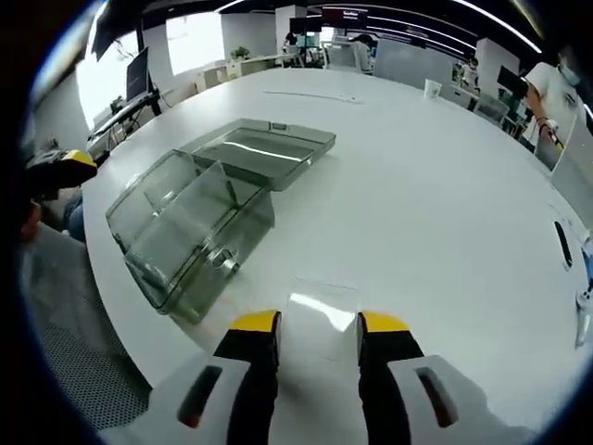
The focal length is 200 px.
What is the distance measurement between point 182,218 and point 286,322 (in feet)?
0.36

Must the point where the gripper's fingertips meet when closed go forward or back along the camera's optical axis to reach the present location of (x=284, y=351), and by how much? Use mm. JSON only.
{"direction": "back", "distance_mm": 22}

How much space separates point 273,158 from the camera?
202mm

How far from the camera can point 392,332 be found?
7.7 cm

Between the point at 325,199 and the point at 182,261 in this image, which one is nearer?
the point at 182,261

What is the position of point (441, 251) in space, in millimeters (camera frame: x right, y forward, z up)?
(118, 149, -25)

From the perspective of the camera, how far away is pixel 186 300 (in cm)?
9.4

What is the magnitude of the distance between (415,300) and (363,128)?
0.28 meters

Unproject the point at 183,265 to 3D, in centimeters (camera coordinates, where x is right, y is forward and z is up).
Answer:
(-11.4, 14.3, -3.7)

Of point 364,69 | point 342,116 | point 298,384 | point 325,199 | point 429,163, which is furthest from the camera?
point 364,69

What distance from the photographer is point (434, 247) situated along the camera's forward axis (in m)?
0.15

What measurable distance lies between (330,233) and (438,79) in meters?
1.18

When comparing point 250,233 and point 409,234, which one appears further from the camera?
point 409,234

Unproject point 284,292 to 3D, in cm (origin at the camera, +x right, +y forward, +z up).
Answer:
(-1.9, 13.2, -4.9)

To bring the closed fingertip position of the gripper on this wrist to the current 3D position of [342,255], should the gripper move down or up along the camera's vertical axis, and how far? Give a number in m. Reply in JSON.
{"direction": "up", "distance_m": 0.031}

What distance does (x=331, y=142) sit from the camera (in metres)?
0.21

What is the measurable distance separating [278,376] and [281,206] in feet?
0.47

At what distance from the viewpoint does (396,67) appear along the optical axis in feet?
2.49

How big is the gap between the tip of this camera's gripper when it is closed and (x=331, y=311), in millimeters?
7

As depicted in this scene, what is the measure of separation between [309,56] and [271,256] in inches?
185.86

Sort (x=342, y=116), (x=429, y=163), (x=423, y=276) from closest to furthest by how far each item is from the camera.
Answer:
(x=423, y=276) < (x=429, y=163) < (x=342, y=116)

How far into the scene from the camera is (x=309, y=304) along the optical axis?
12.6 centimetres

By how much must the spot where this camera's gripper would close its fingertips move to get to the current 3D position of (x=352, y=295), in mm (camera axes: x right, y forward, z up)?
(17, 2, 5)

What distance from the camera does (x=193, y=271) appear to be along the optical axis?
9.4cm

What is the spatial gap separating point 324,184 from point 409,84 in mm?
1100

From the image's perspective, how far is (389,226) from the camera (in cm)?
16.7

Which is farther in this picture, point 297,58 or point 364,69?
point 297,58
